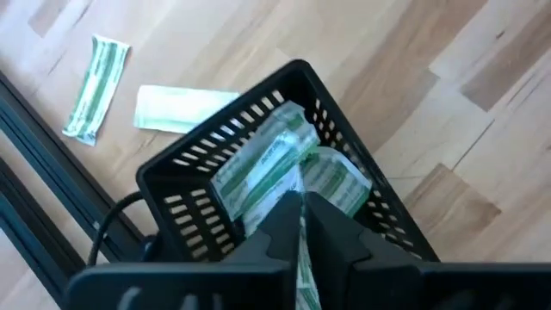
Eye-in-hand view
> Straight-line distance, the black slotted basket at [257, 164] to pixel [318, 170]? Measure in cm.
3.6 centimeters
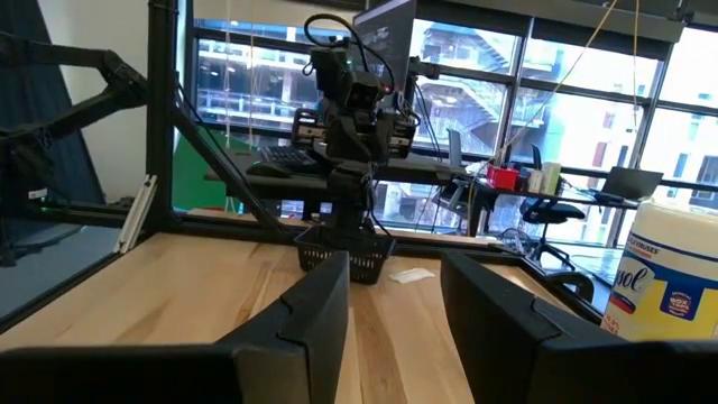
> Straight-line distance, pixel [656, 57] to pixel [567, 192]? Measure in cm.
221.8 centimeters
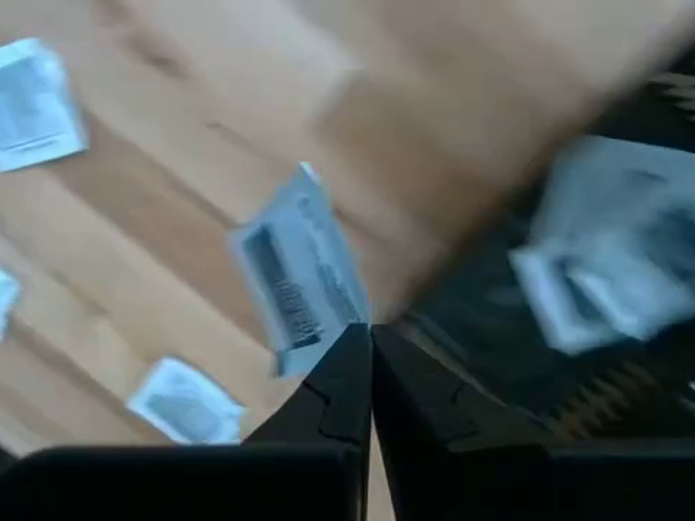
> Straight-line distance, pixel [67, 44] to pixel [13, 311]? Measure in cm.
15.2 centimeters
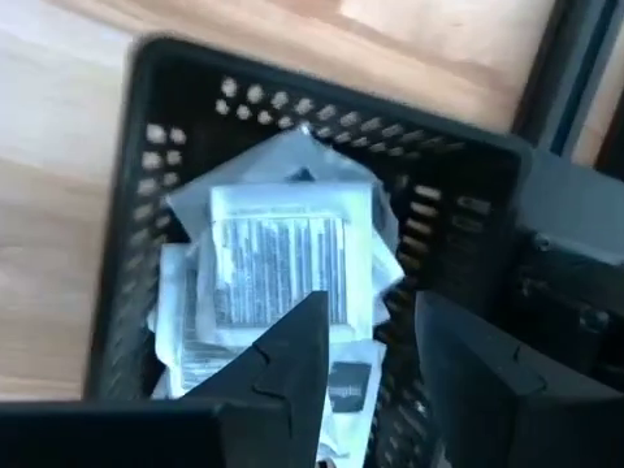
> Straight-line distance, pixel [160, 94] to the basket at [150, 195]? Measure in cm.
2.7 centimeters
